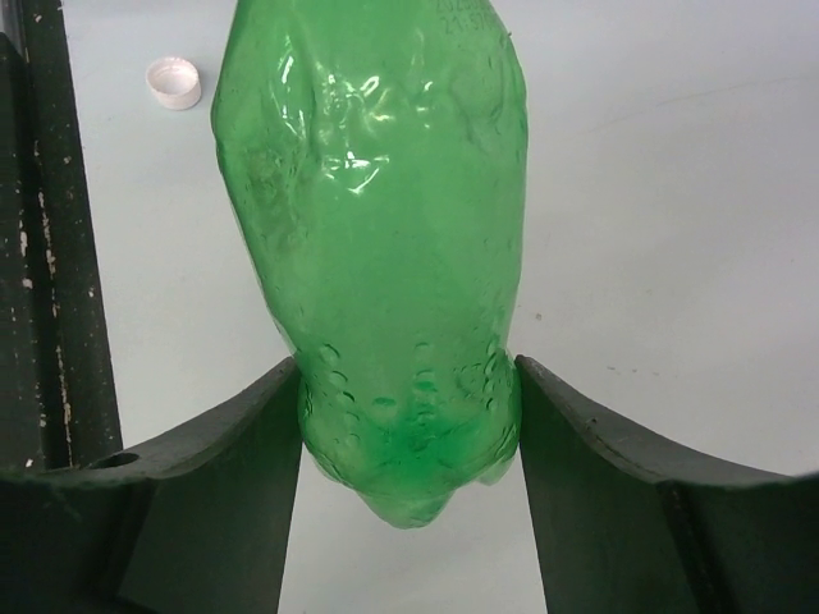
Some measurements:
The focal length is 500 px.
> Does nudging the green bottle at (367, 118) on its left side, as the camera sees it, move it closer or farther, relative to the white cap at (172, 77)?
Farther.
> Suppose the white cap at (172, 77) and the green bottle at (367, 118) were shifted, keeping their distances from the camera, so it looked straight through both. Which would be in front, the green bottle at (367, 118) or the white cap at (172, 77)?
The green bottle.
> On the horizontal interval spanning the centers of the white cap at (172, 77) and the green bottle at (367, 118), which end, left or right, is the white cap at (172, 77) at?
Left.
